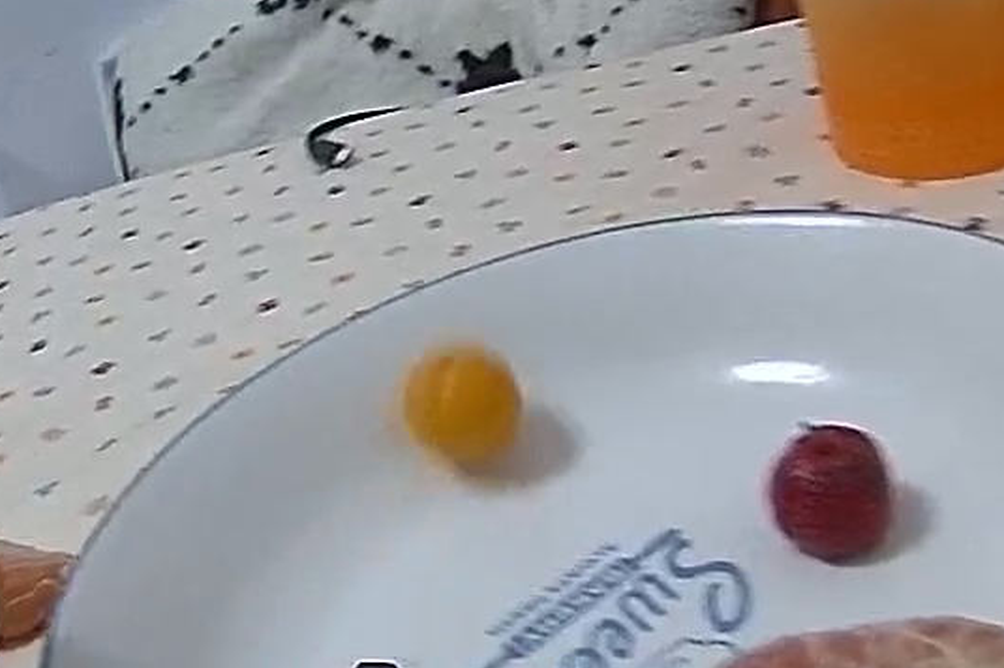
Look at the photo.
Prompt: Suppose a robot drags the red berry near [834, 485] a little to the right. Relative to the image, is that toward the centre or away from the centre?
(1) toward the centre
(2) away from the centre
Response: 2

Prompt: If a tracker's offset is estimated x minus true x (rightward positive), and it put the estimate on the red berry when the truth was the smaller orange fruit near [458, 400], is the offset positive or negative?
(1) positive
(2) negative
Response: 1

